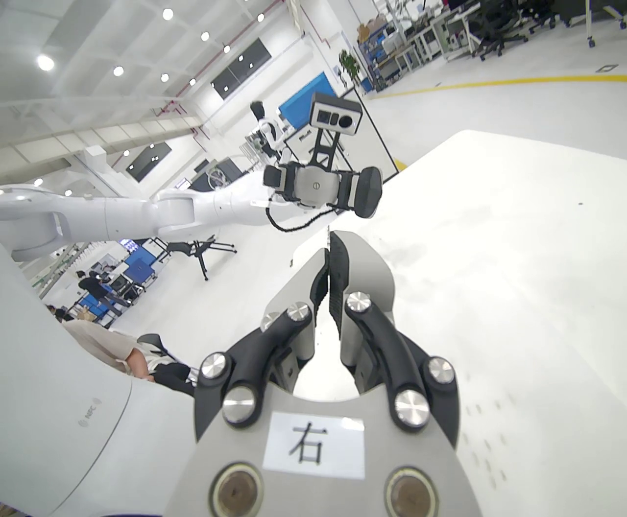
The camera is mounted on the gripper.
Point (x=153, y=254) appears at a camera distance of 5.40 m.
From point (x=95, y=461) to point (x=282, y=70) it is 7.43 m.
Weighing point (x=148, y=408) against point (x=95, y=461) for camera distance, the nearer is point (x=95, y=461).
